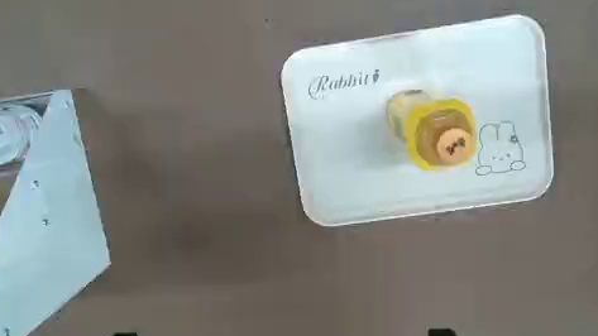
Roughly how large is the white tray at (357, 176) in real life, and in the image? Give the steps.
True span ≈ 30.9 cm
Opposite edges: (292, 142), (548, 103)
Span in pixels = √((548 - 292)² + (142 - 103)²) = 259 px
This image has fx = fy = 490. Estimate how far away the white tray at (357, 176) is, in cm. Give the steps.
Depth = focal length · true span / span in pixels = 490 · 30.9 / 259 = 58.5 cm
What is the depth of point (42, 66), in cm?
60.7
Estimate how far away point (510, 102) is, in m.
0.579
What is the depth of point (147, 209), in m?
0.636
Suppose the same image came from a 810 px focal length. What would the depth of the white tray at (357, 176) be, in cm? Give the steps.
Depth = focal length · true span / span in pixels = 810 · 30.9 / 259 = 96.6 cm
